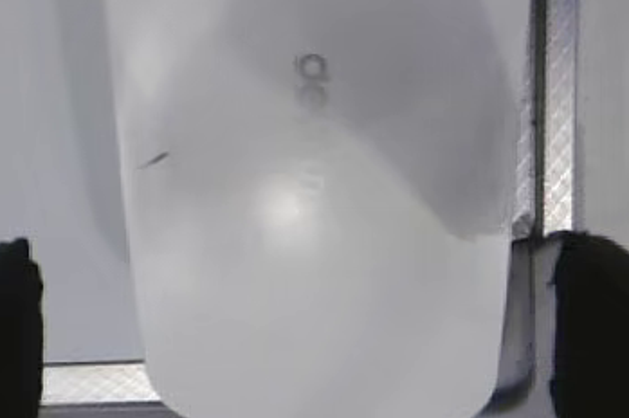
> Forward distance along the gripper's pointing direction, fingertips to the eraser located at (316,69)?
2.8 cm
